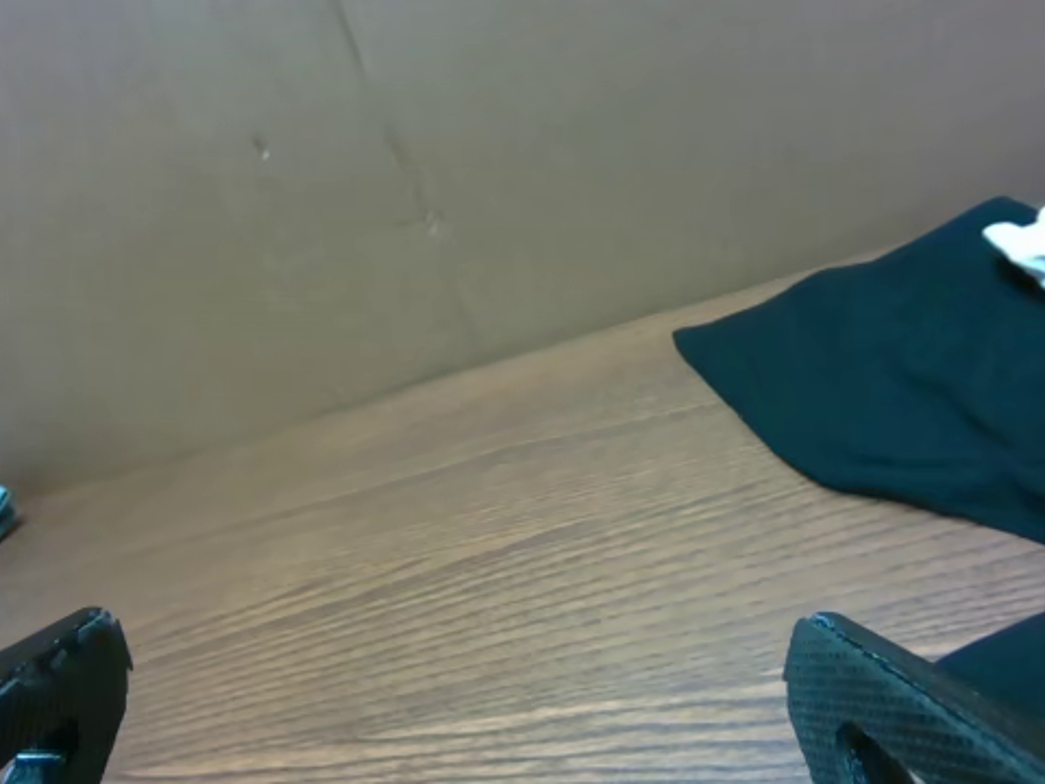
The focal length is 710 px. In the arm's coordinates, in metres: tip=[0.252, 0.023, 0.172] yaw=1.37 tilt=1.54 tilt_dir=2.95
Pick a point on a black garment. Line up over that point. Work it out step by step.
Black garment: at (913, 377)
Where the gripper would land: below the image
Error right in the image ≈ 0.206 m
Error up in the image ≈ 0.289 m
Image right, in the arm's axes = (cos(yaw), sin(yaw)) = (cos(1.37), sin(1.37)) = (0.199, 0.980)
Image up, in the arm's axes = (-sin(yaw), cos(yaw)) = (-0.980, 0.199)
Move = error right × image right + error up × image up = 0.206 × (0.199, 0.980) + 0.289 × (-0.980, 0.199) = (-0.242, 0.259) m
Goal = tip + move = (0.252, 0.023) + (-0.242, 0.259) = (0.010, 0.282) m
Distance to move = √((-0.242)² + 0.259²) = 0.354 m
Lined up already (within 0.02 m)? 0.354 ≥ 0.02, so no
